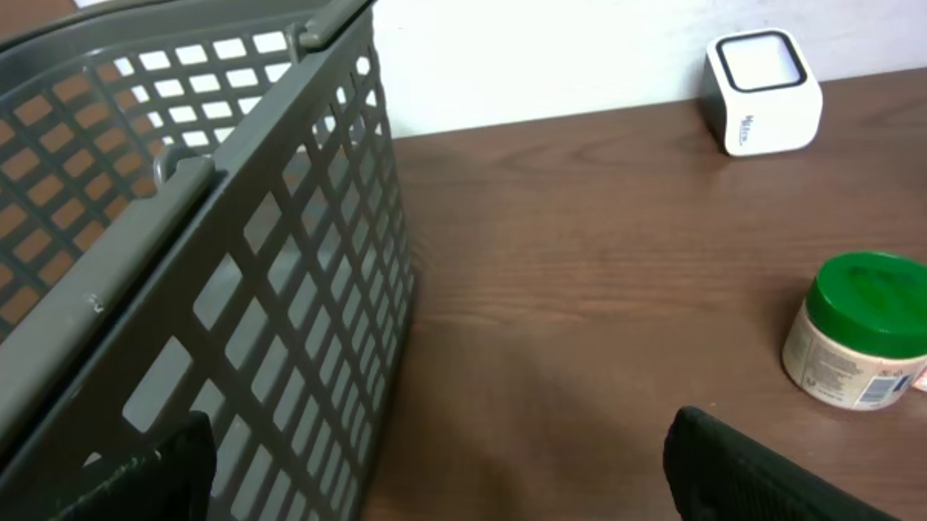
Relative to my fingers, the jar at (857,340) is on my right.
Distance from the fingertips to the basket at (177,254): 7.8cm.
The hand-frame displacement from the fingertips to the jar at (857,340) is 24.0cm to the right, 9.5cm down and 16.2cm forward.
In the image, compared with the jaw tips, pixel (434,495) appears lower.
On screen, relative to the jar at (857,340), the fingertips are lower.
